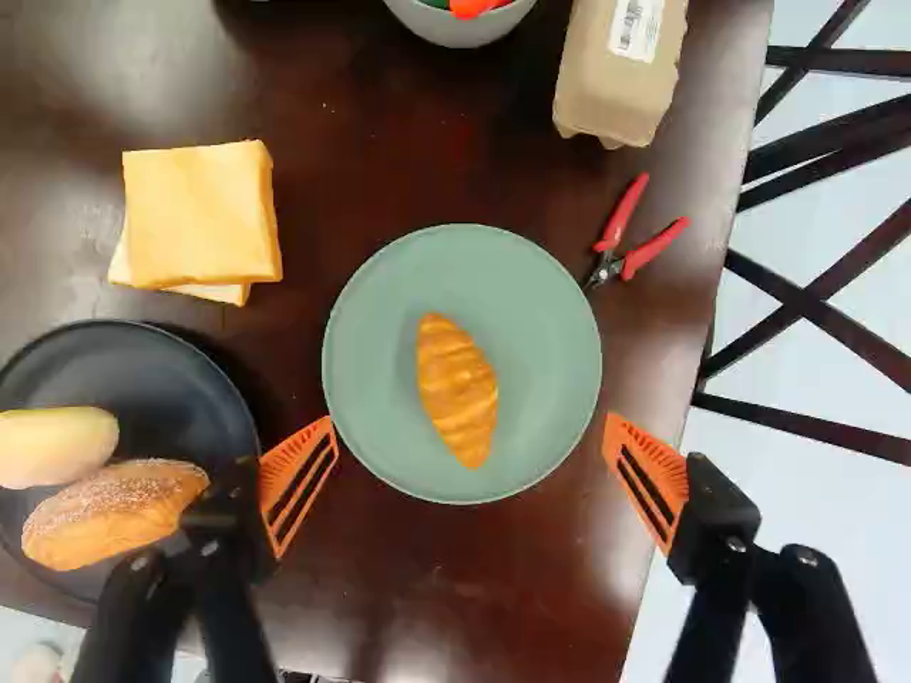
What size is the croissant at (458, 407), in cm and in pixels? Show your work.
Physical size ≈ 12.4 cm
Endpoints: (454, 325), (462, 462)
Size in the image = √((462 − 454)² + (462 − 325)²) = 137 px
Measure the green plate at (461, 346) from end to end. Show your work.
Physical size ≈ 26.0 cm
Endpoints: (461, 225), (461, 503)
Size in the image = 503 − 225 = 278 px
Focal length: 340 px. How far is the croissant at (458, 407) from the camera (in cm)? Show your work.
Distance from the camera = focal length × physical size ÷ size in the image = 340 × 12.4 ÷ 137 = 30.8 cm
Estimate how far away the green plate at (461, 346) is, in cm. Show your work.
Distance from the camera = focal length × physical size ÷ size in the image = 340 × 26.0 ÷ 278 = 31.8 cm
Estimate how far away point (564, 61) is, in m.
0.28
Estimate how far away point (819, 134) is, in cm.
39.0
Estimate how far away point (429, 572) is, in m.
0.34
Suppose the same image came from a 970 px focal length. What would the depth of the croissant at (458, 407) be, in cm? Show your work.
Distance from the camera = focal length × physical size ÷ size in the image = 970 × 12.4 ÷ 137 = 87.8 cm
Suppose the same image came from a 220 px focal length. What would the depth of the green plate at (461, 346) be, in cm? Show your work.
Distance from the camera = focal length × physical size ÷ size in the image = 220 × 26.0 ÷ 278 = 20.6 cm
